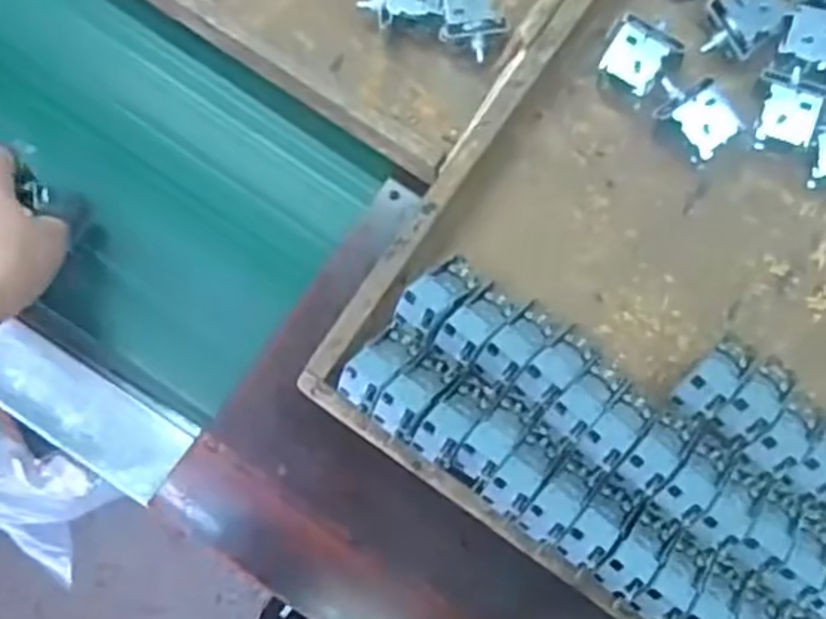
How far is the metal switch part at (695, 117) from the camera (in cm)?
48.8
